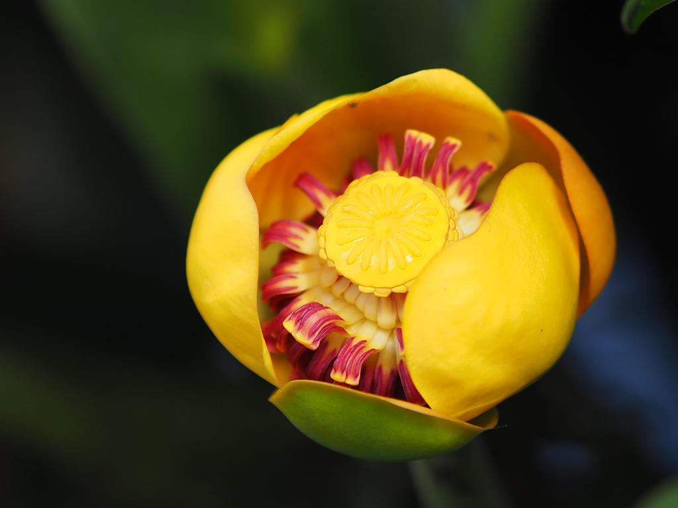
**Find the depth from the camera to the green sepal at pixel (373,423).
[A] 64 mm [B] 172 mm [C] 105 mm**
[C] 105 mm

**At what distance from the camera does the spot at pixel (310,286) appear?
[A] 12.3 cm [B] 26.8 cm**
[A] 12.3 cm

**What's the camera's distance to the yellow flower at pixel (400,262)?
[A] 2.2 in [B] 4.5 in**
[B] 4.5 in

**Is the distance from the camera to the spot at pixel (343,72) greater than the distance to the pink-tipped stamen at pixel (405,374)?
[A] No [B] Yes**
[B] Yes

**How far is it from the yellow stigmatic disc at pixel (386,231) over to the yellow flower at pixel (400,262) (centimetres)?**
0.4 cm

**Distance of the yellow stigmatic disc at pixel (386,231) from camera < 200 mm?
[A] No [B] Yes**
[B] Yes

